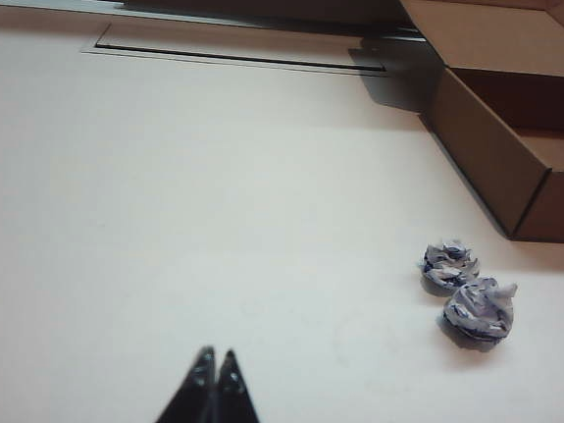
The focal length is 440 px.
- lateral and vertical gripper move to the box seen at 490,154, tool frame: 19.1 centimeters right, 7.1 centimeters down
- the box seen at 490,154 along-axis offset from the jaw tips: 26.6 centimeters
